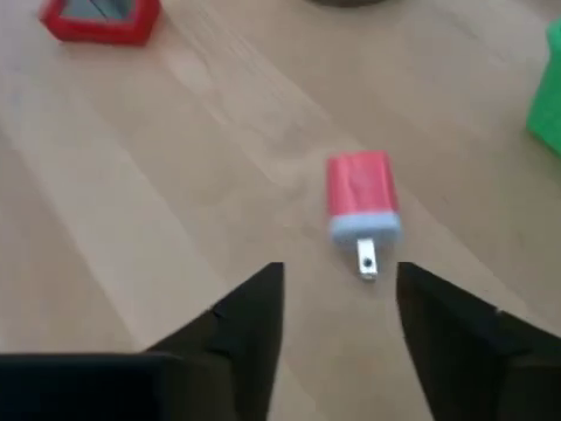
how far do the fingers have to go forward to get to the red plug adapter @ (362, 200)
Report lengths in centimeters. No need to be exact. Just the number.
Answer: 5
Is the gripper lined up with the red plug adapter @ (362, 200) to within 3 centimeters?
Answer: yes
